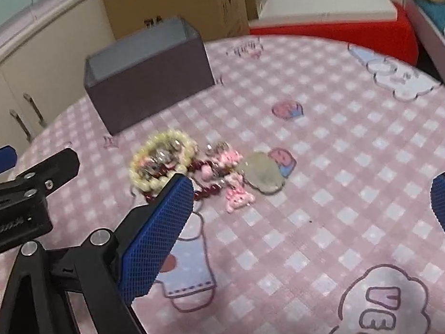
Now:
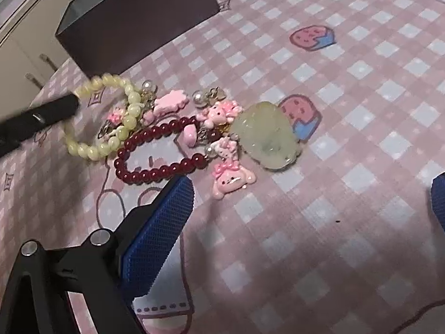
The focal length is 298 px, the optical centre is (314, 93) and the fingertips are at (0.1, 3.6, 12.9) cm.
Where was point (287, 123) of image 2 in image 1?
[275, 165]
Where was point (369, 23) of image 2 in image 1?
[327, 101]
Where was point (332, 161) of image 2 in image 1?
[304, 187]
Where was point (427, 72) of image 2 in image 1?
[366, 133]
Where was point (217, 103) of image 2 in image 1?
[225, 152]
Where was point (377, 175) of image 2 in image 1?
[333, 195]
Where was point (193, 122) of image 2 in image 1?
[208, 164]
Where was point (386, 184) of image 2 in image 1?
[339, 199]
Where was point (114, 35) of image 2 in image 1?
[133, 95]
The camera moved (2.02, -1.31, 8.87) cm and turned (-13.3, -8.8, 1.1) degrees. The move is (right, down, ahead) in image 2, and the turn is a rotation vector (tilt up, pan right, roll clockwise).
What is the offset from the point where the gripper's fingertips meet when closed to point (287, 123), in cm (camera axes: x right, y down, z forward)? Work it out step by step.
In image 1: (275, 165)
Lens distortion: small
Without the rotation = (275, 165) rotated by (13.3, 8.8, -1.1) degrees = (322, 94)
Parallax in x = 322 − 287 = 35 px
Pixels from centre = 322 − 314 = 8 px
Depth = (focal length × move right − pixels from centre × move ahead) ÷ parallax = (298 × 2.02 − 8 × 8.87) ÷ 35 = (601.96 − 70.96) ÷ 35 = 531 ÷ 35 = 15.2 cm
Right of the camera = (x − centre x) × depth ÷ focal length = (287 − 314) × 15.2 ÷ 298 = -1.4 cm
Down from the camera = (y − centre y) × depth ÷ focal length = (123 − 93) × 15.2 ÷ 298 = 1.5 cm
From the fingertips = (right, down, depth) − fingertips = (-1.4, 1.5, 15.2) − (0.1, 3.6, 12.9) = (-1.5, -2.1, 2.3) cm
Is that point where the fingertips would close? no
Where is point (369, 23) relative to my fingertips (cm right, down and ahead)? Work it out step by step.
In image 1: (327, 101)
Lens distortion: small
Without the rotation = (327, 101) rotated by (13.3, 8.8, -1.1) degrees = (374, 30)
Parallax in y = 30 − 23 = 7 px, too small to triangulate
Depth ≈ 20.3 cm
Right of the camera ≈ 3.9 cm
Down from the camera ≈ -4.9 cm
From the fingertips = (right, down, depth) − fingertips = (3.9, -4.9, 20.3) − (0.1, 3.6, 12.9) = (3.8, -8.5, 7.4) cm
Is that point where the fingertips would close? no
